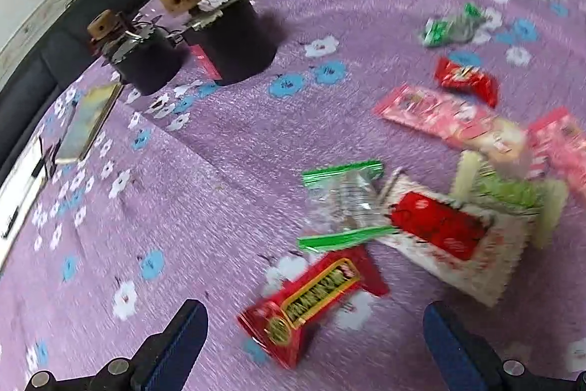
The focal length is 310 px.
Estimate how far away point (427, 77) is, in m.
0.17
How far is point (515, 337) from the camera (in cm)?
10.5
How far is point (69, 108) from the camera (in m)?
0.32
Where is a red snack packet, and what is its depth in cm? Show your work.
Location: (276, 321)
Edge pixels: (260, 345), (370, 258)
Size in the image = √((370 − 260)² + (345 − 258)²) = 140 px
Real size ≈ 6.3 cm
Distance from the camera = focal length × real size / size in the image = 310 × 6.3 / 140 = 13.9 cm
